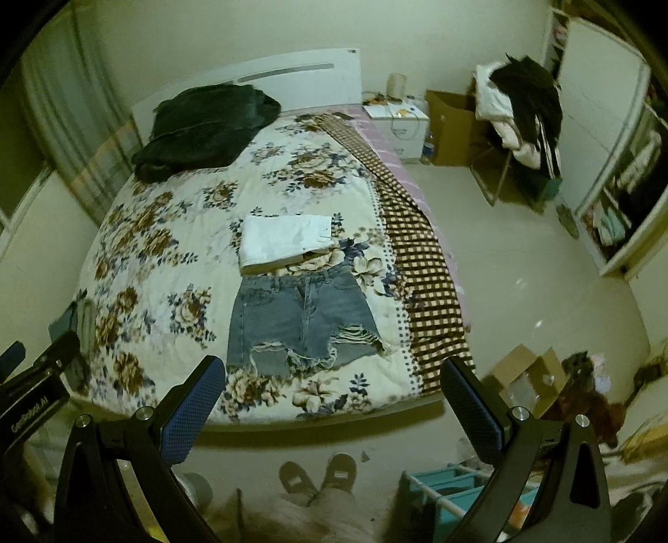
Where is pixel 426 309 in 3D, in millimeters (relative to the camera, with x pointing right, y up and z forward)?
(325, -86, 795)

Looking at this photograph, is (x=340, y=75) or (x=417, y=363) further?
(x=340, y=75)

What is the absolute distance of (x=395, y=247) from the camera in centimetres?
91.0

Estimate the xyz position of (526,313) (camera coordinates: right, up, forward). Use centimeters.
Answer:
(125.6, -19.4, 125.6)

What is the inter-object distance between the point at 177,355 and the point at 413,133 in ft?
6.99

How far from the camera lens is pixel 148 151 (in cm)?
118.8

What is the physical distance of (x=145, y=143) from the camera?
1.65m

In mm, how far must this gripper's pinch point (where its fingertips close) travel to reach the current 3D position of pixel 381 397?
679

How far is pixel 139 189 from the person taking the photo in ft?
4.27

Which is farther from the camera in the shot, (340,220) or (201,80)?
(201,80)

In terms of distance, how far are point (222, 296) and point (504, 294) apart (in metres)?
1.57

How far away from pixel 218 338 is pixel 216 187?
32.69 inches

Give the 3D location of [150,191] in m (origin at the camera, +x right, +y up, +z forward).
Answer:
(-1.128, 0.585, 1.264)

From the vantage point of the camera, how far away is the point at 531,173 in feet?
5.13

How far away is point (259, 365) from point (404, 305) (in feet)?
1.66

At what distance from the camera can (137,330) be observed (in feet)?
2.67

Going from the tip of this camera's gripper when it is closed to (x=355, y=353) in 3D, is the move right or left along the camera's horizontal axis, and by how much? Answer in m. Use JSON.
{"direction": "right", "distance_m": 0.083}

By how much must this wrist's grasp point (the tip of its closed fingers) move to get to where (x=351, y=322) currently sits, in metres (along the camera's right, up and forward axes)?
(0.073, -0.085, 0.661)

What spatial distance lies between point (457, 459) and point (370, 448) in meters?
0.47

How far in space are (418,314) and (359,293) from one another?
208 mm

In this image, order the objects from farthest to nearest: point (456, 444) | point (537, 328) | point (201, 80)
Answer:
point (201, 80) → point (537, 328) → point (456, 444)

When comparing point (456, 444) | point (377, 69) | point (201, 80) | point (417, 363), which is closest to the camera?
point (417, 363)

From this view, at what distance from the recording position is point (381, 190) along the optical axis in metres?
1.07

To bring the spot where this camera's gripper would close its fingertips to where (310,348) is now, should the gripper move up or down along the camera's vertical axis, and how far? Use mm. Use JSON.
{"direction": "down", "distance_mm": 163}

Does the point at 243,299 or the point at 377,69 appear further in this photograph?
the point at 377,69

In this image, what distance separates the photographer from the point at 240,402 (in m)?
0.72

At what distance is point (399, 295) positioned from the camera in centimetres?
82.2
